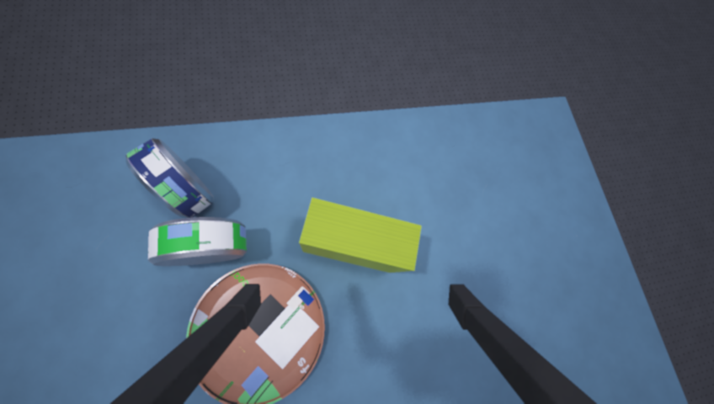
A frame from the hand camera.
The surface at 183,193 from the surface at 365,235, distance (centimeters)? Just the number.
17.8

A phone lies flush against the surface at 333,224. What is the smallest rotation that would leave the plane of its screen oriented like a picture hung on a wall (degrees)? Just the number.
90

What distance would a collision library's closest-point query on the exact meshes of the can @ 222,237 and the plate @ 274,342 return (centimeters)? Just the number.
1.1

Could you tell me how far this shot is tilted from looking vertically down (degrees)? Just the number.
17

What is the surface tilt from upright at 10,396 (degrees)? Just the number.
90

